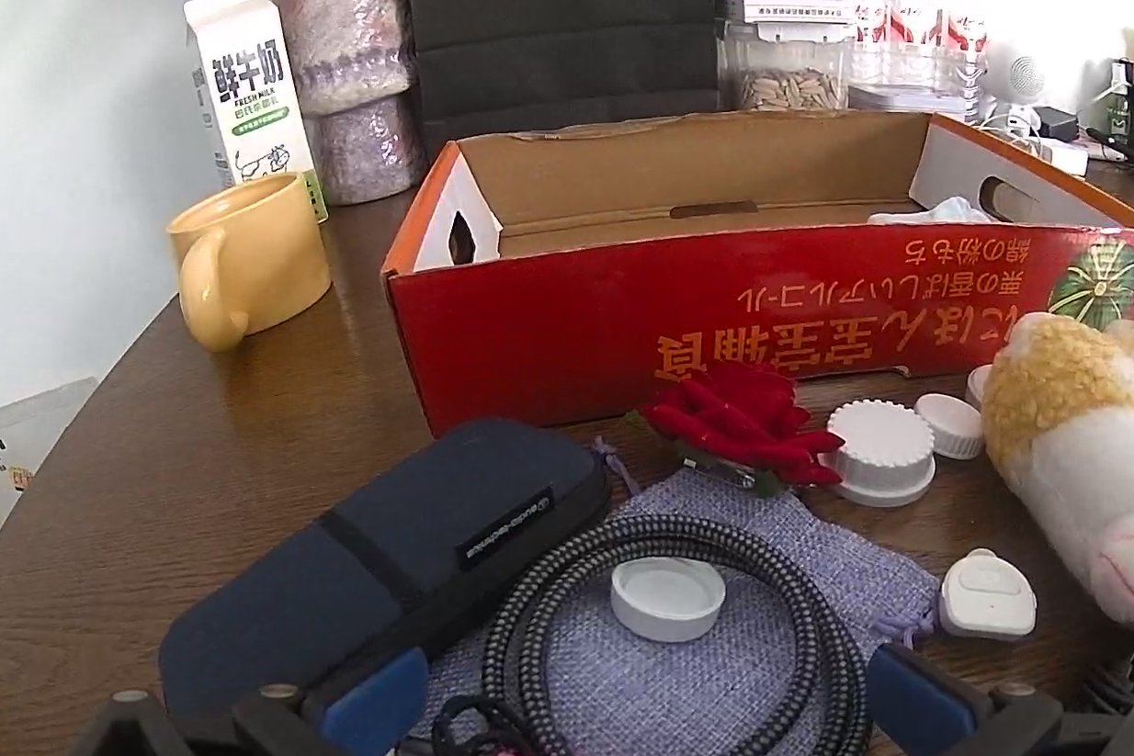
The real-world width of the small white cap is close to 2.9 cm.
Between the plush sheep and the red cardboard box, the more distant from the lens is the red cardboard box.
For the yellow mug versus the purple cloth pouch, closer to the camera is the purple cloth pouch.
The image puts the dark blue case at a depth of 16.2 cm.
